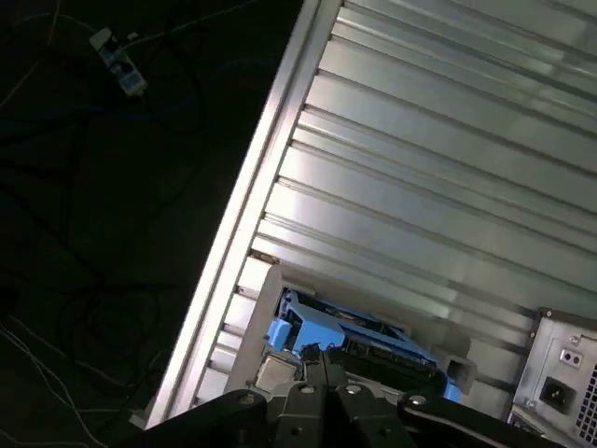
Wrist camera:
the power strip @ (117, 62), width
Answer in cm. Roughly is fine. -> 7 cm.
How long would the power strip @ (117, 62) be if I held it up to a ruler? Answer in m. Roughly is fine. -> 0.23 m.
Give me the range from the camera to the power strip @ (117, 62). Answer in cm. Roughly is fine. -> 116 cm.
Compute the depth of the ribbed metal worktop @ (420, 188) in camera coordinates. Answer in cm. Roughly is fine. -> 38 cm.
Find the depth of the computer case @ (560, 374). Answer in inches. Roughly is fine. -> 13 in.
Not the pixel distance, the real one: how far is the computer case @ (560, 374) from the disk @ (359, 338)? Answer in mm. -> 242 mm.
